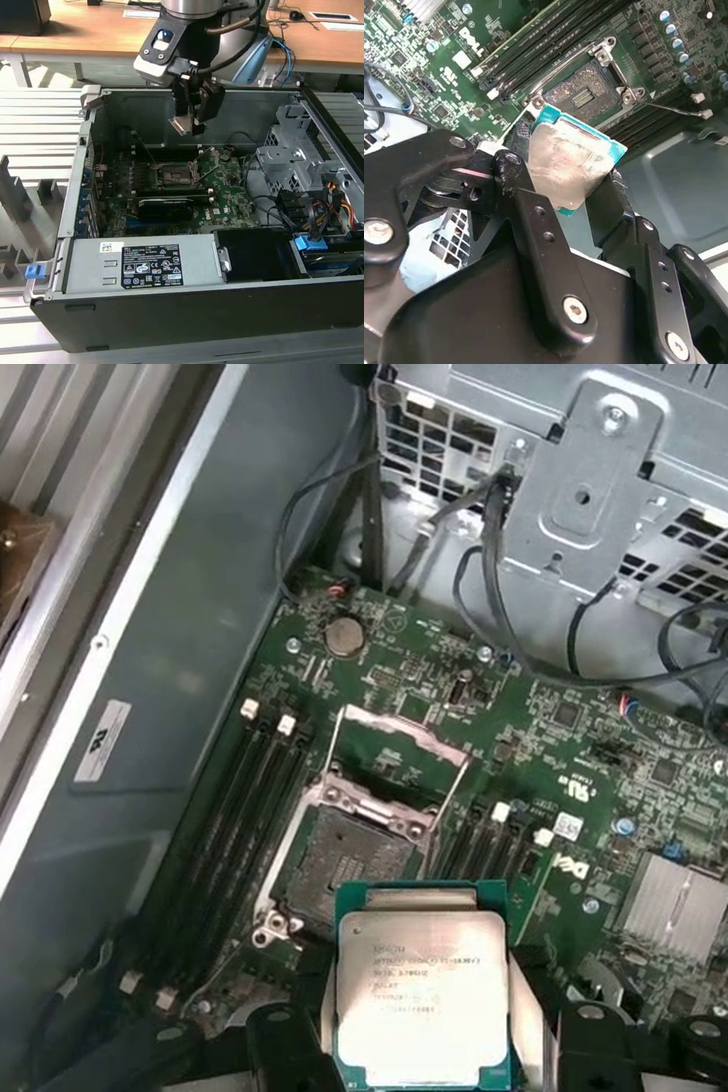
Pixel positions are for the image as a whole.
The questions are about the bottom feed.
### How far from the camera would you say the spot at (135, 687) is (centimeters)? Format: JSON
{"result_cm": 21.7}

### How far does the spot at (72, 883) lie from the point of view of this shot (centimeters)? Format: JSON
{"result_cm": 23.7}

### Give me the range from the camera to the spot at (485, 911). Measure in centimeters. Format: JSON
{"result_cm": 16.2}

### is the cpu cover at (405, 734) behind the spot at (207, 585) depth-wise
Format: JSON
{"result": true}

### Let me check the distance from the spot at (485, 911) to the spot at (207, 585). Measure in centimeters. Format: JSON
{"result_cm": 16.1}

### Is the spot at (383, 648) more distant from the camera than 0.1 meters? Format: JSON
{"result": true}

